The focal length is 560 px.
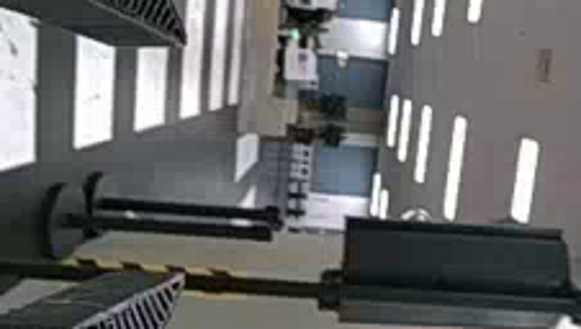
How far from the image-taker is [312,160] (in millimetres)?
9002

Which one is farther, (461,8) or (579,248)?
(461,8)

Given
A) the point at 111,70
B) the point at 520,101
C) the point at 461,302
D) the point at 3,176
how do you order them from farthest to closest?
1. the point at 520,101
2. the point at 111,70
3. the point at 3,176
4. the point at 461,302

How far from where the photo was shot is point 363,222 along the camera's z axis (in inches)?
64.94

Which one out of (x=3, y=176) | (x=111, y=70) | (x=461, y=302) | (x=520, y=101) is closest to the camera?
(x=461, y=302)

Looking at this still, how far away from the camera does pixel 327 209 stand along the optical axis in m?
9.096

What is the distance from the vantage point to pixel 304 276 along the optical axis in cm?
239.9

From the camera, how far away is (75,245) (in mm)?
2490

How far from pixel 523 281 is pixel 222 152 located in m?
4.408

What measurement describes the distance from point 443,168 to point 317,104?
283.7 cm

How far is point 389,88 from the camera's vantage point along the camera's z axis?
8.927 meters

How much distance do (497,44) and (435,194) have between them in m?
2.525

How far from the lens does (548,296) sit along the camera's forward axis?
1553mm

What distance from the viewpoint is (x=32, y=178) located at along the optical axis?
2.135 metres

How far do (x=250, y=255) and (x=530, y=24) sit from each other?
3.068 m

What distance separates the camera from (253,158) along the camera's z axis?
7.712 m

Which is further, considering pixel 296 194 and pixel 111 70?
pixel 296 194

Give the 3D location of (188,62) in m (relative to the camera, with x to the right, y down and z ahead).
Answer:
(-0.704, -0.727, 4.109)

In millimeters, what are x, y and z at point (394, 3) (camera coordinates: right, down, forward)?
(1710, -2625, 8896)

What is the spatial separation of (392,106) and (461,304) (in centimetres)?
742.1

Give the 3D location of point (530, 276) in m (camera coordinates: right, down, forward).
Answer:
(0.717, 0.336, 1.578)

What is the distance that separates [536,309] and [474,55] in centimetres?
474.1
